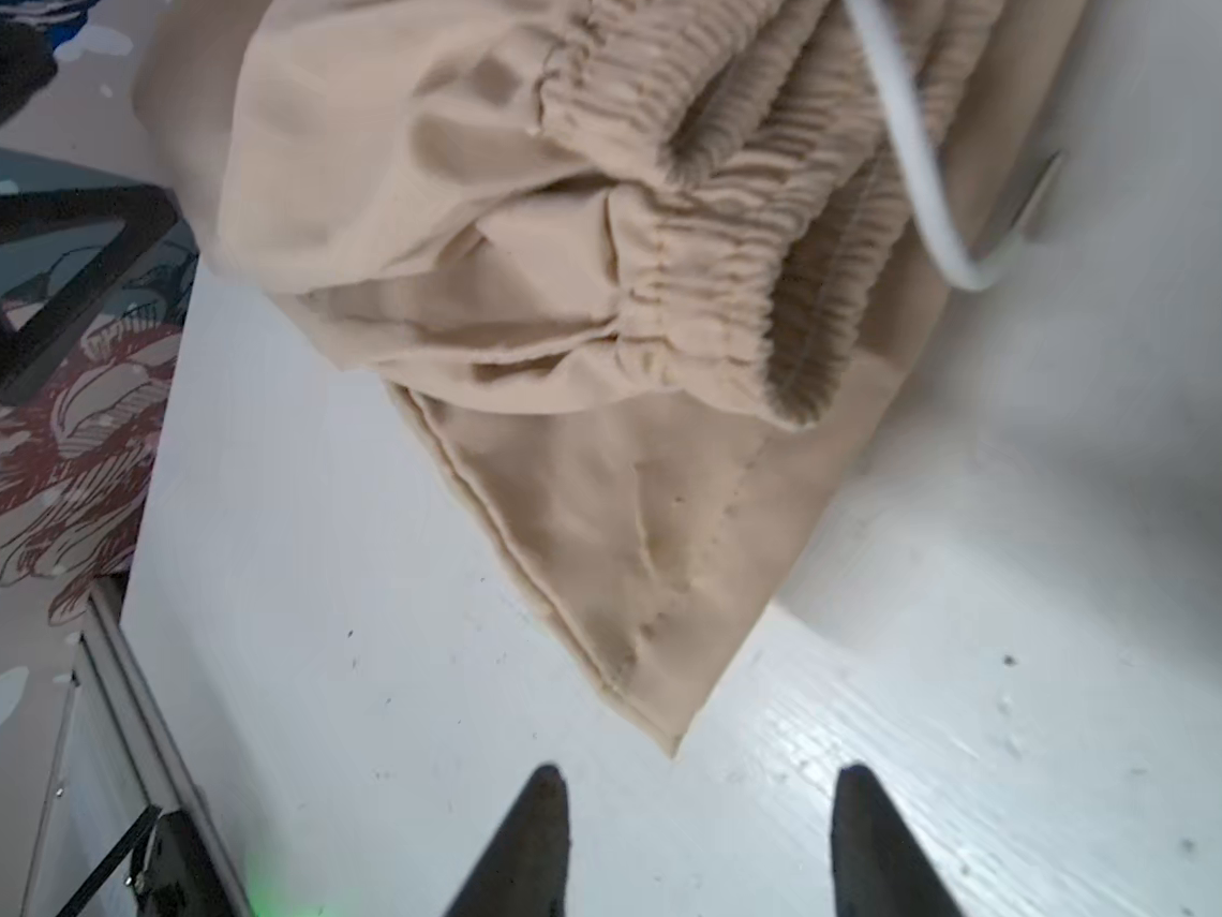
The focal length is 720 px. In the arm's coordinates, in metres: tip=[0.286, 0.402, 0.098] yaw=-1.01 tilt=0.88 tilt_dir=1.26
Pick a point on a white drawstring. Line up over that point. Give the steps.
White drawstring: at (903, 87)
Going straight down, the gripper lands at: (925, 682)
Gap right in the image ~ 0.022 m (measured parallel to the ground, though from here the point appears left of the landing spot)
Gap up in the image ~ 0.101 m
Image right, in the arm's axes = (cos(yaw), sin(yaw)) = (cos(-1.01), sin(-1.01)) = (0.532, -0.847)
Image up, in the arm's axes = (-sin(yaw), cos(yaw)) = (0.847, 0.532)
Move = gap right * image right + gap up * image up = 0.022 * (0.532, -0.847) + 0.101 * (0.847, 0.532) = (0.097, 0.035) m
Goal = tip + move = (0.286, 0.402) + (0.097, 0.035) = (0.383, 0.437) m
Distance to move = sqrt(0.097**2 + 0.035**2) = 0.103 m
Lined up before moving (within 0.02 m)? 0.103 >= 0.02, so no
